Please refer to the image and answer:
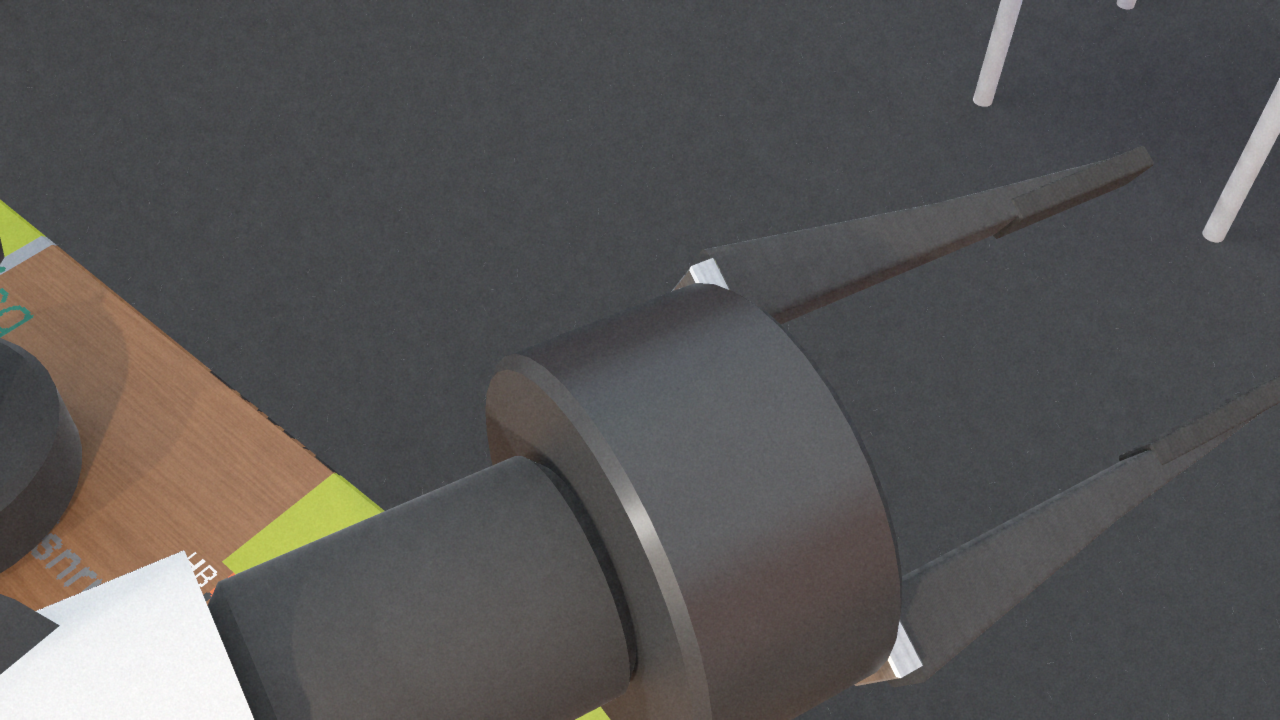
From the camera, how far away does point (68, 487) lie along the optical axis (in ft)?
1.52

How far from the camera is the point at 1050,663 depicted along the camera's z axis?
1.26m

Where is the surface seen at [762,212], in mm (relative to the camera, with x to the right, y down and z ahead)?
(163, -197, 1679)

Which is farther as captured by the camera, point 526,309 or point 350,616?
point 526,309

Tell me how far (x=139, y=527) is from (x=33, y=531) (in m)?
0.04

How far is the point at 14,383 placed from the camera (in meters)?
0.46

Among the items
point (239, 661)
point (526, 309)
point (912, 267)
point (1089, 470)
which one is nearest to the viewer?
point (239, 661)

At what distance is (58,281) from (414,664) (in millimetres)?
420

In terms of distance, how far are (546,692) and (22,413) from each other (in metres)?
0.33

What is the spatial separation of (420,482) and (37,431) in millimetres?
937

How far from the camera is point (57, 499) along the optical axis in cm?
45.7

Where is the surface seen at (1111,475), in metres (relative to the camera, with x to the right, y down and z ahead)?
(0.097, 0.024, 0.258)

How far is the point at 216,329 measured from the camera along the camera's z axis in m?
1.51

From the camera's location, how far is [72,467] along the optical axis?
46.7cm

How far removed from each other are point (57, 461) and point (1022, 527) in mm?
352

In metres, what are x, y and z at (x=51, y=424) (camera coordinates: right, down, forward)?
(-0.212, 0.023, 0.453)

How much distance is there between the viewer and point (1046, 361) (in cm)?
152.1

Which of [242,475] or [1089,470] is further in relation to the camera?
[1089,470]

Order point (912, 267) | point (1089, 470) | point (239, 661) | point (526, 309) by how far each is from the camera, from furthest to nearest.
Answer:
point (526, 309)
point (1089, 470)
point (912, 267)
point (239, 661)

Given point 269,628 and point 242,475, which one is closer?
point 269,628

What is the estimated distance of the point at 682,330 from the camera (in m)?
0.22

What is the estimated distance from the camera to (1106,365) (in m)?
1.52
